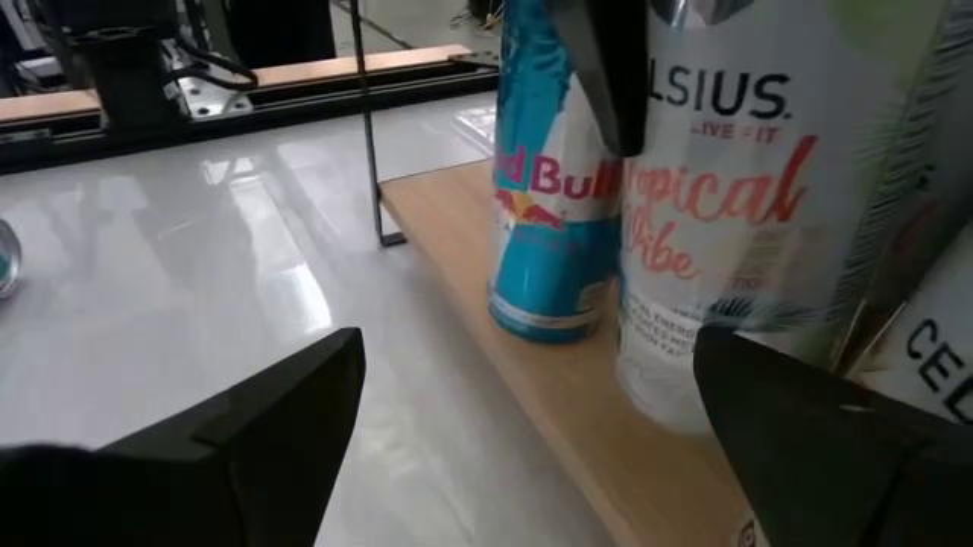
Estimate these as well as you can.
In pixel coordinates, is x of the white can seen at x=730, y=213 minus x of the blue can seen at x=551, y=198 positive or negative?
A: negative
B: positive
B: positive

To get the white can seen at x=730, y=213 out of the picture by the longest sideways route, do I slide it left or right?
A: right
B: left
B: left

